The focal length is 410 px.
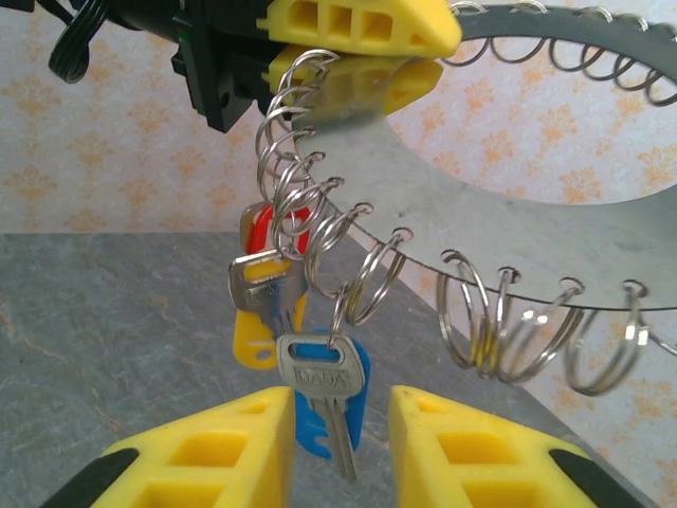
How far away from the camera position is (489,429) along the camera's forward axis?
0.231 ft

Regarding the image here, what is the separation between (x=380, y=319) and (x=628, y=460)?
367 mm

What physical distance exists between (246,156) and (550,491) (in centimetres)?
75.5

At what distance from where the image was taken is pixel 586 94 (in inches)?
21.85

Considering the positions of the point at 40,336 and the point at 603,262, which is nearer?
the point at 603,262

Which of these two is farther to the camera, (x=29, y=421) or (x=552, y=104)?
(x=552, y=104)

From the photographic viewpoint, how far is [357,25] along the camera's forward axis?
13.2 centimetres

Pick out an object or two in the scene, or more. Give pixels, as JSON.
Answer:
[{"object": "keyring", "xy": [497, 222]}, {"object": "yellow key", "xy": [252, 343]}, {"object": "blue key", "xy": [355, 406]}, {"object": "red key", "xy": [258, 225]}]

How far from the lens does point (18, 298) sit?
43.8 cm

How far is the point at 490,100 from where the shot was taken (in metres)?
0.661

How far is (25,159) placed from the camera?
558 millimetres

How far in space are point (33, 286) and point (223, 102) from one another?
430 millimetres

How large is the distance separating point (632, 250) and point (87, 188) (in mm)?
708

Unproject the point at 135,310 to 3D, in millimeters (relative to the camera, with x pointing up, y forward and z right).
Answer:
(-70, 482, -242)

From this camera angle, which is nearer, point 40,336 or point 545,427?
point 40,336

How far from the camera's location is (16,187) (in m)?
0.570

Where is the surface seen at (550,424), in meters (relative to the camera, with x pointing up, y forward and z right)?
(-0.235, 0.554, 0.281)

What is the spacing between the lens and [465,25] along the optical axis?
0.510ft
